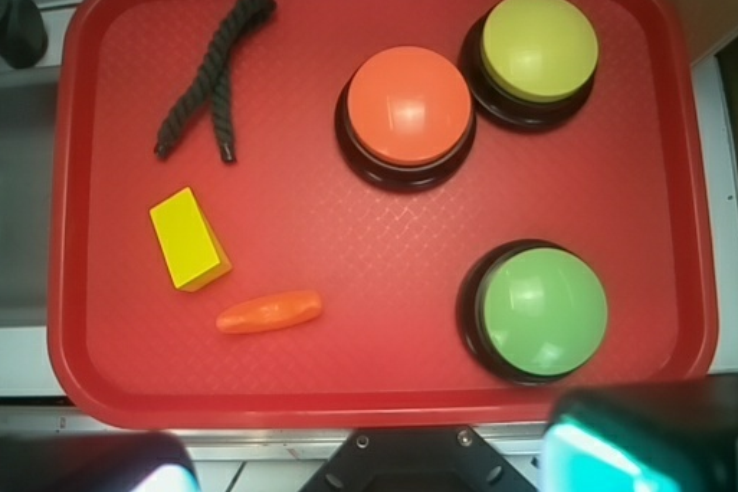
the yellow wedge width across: 33 mm
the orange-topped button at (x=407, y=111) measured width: 72 mm
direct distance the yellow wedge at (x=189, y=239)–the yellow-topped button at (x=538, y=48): 234 mm
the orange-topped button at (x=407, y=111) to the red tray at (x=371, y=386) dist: 161 mm
